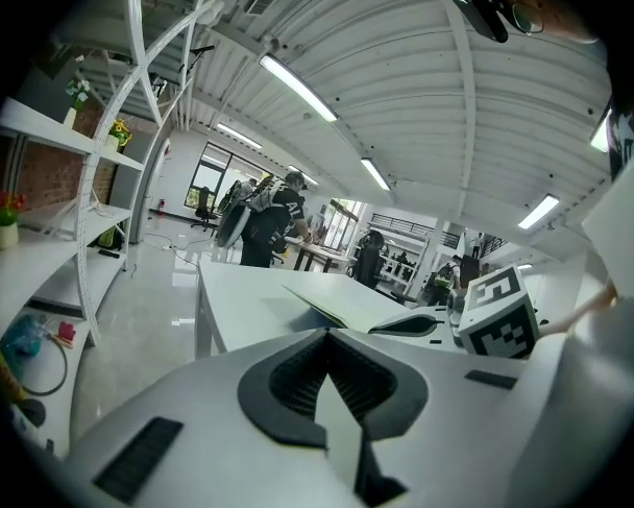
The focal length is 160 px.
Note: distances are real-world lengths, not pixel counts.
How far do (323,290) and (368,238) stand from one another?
975 millimetres

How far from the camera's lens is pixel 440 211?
3.454 meters

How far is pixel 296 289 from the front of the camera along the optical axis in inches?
19.73

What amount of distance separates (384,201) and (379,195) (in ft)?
0.805

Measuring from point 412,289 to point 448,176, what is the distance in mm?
2810

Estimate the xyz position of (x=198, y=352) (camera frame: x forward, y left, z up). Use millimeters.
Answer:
(426, 414, -339)

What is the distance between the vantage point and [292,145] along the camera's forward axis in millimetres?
3569

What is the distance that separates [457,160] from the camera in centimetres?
173.3

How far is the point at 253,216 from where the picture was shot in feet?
4.416

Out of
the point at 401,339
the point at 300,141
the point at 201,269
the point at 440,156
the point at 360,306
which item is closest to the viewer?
the point at 401,339

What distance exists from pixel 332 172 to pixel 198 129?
421.7 centimetres

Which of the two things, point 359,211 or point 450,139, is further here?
point 359,211

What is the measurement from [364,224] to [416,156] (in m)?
2.478

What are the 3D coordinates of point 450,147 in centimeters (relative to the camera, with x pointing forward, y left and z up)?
(159.5, -194.6, 157.4)

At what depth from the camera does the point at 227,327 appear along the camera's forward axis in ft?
0.763

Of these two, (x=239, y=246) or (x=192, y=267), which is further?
(x=239, y=246)

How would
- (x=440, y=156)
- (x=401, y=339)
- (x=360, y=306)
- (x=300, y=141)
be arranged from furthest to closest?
(x=300, y=141)
(x=440, y=156)
(x=360, y=306)
(x=401, y=339)

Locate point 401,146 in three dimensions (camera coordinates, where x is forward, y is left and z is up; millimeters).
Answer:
(2152, -1421, 1831)

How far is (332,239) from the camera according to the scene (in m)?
4.763

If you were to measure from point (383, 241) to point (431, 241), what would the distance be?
338.4cm

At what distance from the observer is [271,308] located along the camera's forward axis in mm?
345

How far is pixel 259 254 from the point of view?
4.582 feet

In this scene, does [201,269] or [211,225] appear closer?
[201,269]
